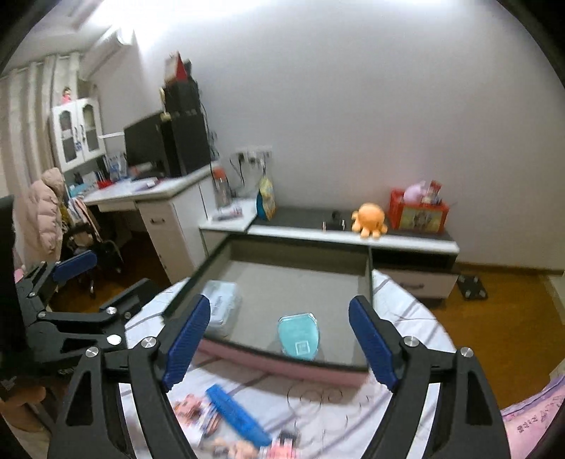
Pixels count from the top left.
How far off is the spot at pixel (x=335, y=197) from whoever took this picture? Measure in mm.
Roughly 1283 mm from the viewpoint.
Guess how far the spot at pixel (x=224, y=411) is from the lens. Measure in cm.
I'd estimate 18.8 cm.
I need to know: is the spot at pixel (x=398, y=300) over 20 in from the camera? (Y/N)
N.
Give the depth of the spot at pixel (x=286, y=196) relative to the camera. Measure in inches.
About 54.0 in.
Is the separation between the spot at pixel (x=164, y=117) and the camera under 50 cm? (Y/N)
N.
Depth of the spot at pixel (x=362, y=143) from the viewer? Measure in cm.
Somewhere near 105.8 cm.
